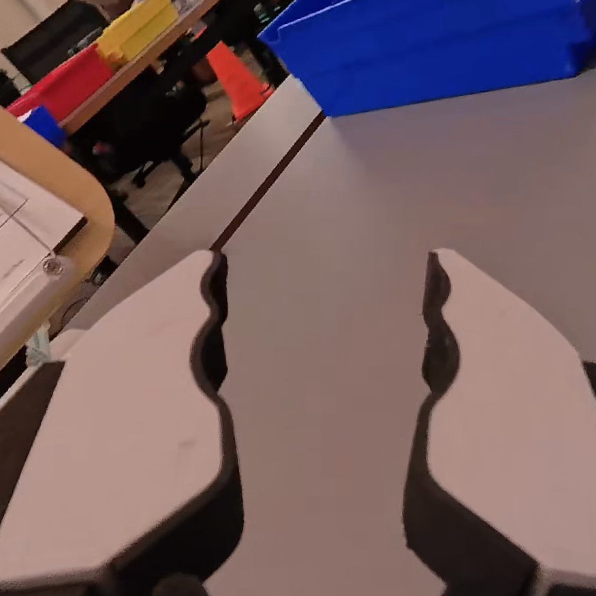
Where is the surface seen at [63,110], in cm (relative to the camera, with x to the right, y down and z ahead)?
(-71.2, -57.6, 173.0)

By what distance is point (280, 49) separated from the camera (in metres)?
0.515

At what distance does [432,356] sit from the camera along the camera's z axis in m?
0.101

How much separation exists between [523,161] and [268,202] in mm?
244

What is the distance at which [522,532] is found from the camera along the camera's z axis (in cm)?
6.3

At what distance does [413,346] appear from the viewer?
279mm

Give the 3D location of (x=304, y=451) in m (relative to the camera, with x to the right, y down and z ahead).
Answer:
(0.005, 0.076, 0.273)

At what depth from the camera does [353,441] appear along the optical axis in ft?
0.851

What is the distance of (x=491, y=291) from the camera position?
10.6cm

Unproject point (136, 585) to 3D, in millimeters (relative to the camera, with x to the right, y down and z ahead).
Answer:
(-19, 33, 65)

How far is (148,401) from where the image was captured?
8.4 centimetres

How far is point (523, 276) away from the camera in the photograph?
268 mm

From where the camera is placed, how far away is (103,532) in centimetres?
6.6
